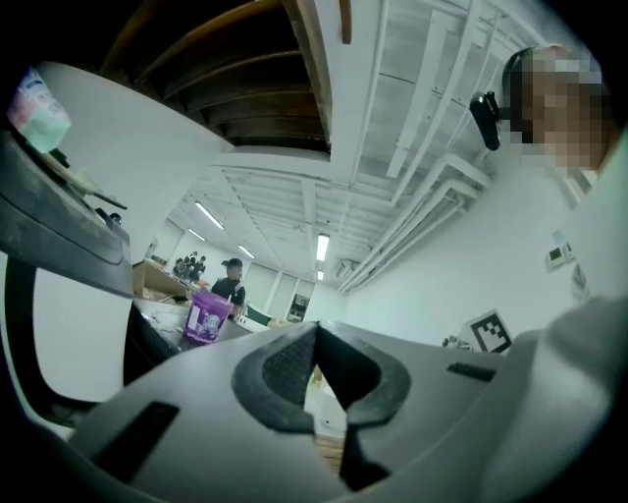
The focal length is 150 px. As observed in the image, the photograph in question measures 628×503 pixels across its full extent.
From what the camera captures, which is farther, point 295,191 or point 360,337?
point 295,191

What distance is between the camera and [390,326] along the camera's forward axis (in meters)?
1.86

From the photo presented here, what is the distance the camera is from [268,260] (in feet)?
17.11

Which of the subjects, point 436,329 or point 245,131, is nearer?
point 436,329

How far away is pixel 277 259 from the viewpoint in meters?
5.14

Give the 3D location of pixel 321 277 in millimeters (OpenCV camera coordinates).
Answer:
(245, 983, 4952)

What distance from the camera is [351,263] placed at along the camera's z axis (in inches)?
143.52

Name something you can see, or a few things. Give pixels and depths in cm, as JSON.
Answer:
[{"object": "tub", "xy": [206, 317], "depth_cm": 42.6}]

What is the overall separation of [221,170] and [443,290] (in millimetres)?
3425

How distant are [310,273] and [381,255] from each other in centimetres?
315.8

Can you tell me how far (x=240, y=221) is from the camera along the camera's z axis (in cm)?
363.5

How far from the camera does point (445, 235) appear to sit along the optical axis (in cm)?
126.8

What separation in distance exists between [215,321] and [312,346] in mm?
538

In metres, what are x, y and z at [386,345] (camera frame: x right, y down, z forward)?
(0.040, 0.053, 0.068)

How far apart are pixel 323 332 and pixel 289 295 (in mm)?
5258

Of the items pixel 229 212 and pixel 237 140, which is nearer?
pixel 237 140

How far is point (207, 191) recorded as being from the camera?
2.76 m

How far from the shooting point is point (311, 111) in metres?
0.80
